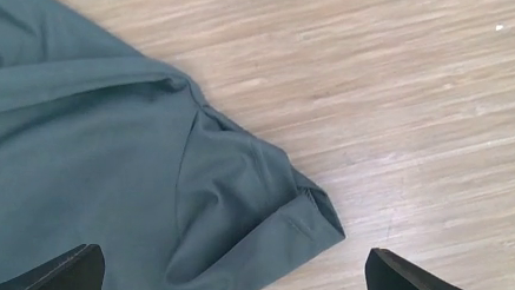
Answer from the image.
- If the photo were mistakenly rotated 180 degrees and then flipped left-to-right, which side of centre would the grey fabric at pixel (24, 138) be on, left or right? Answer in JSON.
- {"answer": "left"}
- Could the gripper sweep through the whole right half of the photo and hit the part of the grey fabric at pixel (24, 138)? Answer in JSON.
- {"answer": "no"}
